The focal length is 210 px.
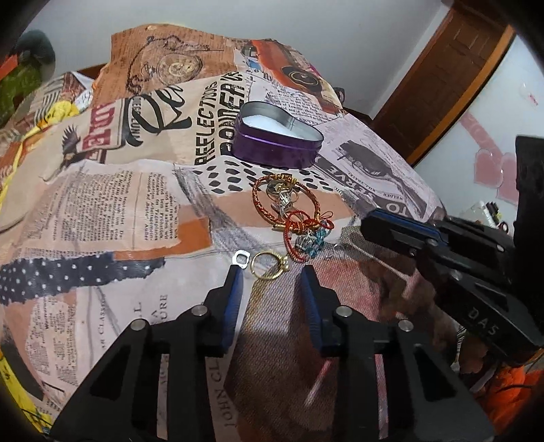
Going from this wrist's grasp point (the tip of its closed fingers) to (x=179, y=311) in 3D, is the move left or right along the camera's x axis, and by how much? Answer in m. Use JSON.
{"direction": "left", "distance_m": 0.053}

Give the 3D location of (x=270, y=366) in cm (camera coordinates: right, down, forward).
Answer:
(-0.1, 8.1, 9.3)

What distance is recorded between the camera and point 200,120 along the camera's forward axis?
0.233 m

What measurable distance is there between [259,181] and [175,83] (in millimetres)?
453

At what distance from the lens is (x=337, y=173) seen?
0.237 metres

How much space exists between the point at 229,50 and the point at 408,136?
1858mm

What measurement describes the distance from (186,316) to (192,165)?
152mm

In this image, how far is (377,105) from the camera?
186.2 cm

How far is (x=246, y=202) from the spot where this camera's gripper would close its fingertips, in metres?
0.057

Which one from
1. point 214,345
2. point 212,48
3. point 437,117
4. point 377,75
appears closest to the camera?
point 214,345

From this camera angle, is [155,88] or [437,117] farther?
[437,117]

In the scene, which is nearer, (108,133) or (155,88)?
(108,133)

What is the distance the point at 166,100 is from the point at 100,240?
0.241 metres

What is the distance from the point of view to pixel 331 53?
126.4 centimetres

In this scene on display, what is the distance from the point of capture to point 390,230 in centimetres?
11.2

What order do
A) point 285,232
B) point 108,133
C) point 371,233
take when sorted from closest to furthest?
point 371,233 → point 285,232 → point 108,133

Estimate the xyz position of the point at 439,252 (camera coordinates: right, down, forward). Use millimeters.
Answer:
(88, 18, 83)

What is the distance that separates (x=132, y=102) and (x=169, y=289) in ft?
0.857

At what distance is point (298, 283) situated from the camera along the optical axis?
0.126m

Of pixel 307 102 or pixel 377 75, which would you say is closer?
pixel 307 102

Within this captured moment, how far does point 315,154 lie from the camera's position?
220mm

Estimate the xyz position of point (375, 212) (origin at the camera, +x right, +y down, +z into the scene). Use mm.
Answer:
(67, -4, 126)

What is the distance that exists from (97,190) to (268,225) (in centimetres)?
14.7

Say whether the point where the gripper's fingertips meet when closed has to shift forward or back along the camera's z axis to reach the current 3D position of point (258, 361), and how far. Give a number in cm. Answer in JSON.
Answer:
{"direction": "back", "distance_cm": 3.6}

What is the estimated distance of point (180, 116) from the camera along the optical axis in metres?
0.225

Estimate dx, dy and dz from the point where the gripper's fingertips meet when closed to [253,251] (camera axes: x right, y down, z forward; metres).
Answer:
(-0.012, -0.014, 0.002)

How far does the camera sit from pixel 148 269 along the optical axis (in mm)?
121
